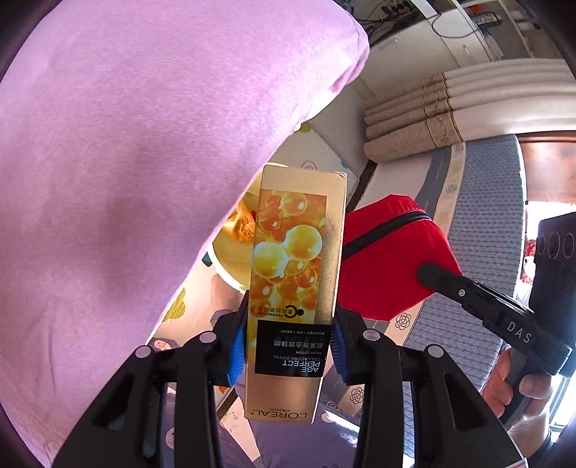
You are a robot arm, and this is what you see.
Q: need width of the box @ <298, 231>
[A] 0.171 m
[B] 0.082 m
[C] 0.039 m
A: [C] 0.039 m
